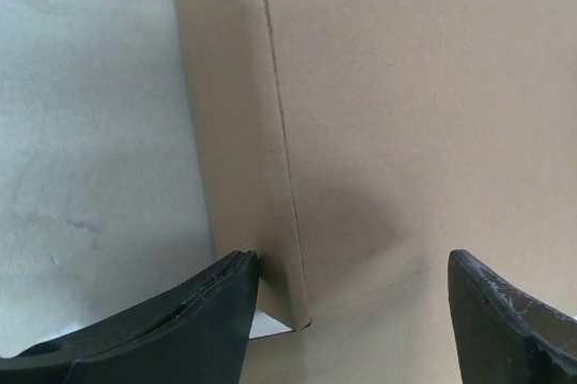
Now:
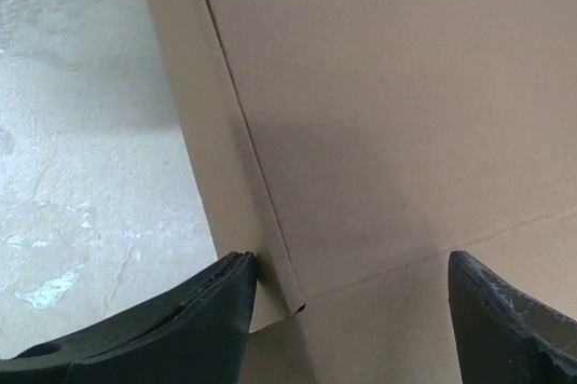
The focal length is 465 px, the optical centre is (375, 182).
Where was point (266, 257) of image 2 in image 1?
moved
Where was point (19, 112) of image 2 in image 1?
out of view
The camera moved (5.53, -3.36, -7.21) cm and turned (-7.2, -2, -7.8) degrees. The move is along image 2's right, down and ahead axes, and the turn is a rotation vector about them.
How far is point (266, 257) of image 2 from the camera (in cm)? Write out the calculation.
Same point in image 1: it moved, so can't triangulate
Estimated depth ≈ 13.6 cm
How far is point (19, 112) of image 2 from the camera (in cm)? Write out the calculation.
Same point in image 1: out of view, so can't triangulate
Estimated depth ≈ 21.0 cm
